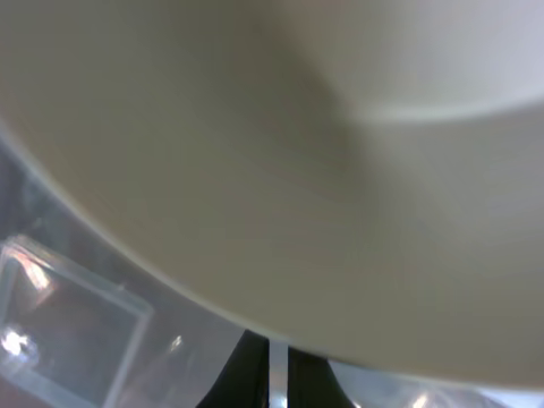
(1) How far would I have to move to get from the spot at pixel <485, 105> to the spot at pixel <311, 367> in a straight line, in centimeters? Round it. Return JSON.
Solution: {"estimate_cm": 10}
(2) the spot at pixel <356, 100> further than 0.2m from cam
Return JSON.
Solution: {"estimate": false}
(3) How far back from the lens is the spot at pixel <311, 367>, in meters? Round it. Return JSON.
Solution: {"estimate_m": 0.07}
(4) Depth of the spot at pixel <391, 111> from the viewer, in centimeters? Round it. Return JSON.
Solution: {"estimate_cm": 12}
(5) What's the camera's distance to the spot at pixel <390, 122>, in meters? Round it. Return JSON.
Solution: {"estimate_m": 0.12}
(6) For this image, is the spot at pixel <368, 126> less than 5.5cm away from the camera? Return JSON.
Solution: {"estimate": false}
